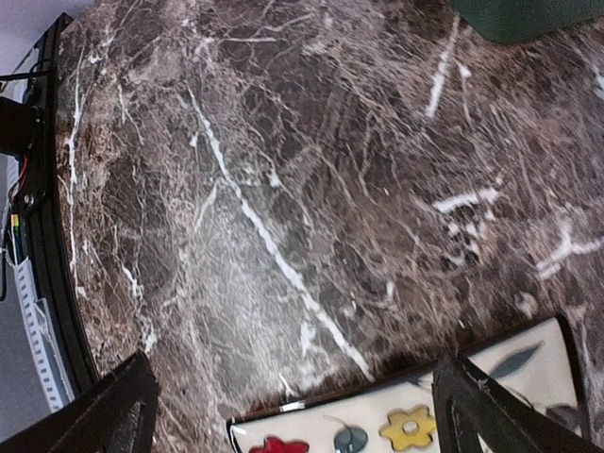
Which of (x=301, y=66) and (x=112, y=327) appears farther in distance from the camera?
(x=112, y=327)

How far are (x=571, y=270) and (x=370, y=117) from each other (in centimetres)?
15.2

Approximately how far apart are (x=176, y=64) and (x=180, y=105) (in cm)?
4.3

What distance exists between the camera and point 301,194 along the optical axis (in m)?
0.191

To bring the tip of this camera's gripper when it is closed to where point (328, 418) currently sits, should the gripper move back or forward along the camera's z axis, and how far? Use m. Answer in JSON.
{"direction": "forward", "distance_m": 0.065}

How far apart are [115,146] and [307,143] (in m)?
0.173

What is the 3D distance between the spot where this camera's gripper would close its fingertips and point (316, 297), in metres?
0.091

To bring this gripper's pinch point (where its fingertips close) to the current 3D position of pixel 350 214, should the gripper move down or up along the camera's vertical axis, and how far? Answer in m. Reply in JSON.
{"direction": "up", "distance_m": 0.059}

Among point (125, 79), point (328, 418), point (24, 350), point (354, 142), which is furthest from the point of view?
point (24, 350)

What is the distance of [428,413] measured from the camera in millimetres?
145

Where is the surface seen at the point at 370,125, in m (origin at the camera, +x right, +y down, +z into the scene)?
(0.046, -0.060, 0.182)

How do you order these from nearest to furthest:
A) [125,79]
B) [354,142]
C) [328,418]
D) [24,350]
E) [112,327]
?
[328,418], [354,142], [112,327], [125,79], [24,350]

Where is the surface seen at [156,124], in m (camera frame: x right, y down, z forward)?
(-0.109, -0.082, 0.233)

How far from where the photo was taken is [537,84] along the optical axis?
150 mm

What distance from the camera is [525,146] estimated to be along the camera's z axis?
0.152 metres

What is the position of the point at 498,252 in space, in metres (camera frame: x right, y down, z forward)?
(0.113, 0.014, 0.154)

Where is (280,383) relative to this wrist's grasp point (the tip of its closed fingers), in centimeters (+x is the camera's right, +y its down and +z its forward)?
(-0.8, 4.6, 9.1)

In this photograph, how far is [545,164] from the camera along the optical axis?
0.147m

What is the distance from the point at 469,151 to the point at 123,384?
19.3 cm

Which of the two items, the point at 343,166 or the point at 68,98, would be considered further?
the point at 68,98

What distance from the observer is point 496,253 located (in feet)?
0.505

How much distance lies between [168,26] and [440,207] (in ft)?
0.899

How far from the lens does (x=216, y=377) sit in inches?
7.82

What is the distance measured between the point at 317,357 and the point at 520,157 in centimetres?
16.8

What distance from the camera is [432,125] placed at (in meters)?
0.170

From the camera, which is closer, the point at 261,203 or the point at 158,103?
the point at 261,203

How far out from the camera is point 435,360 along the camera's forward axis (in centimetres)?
15.1
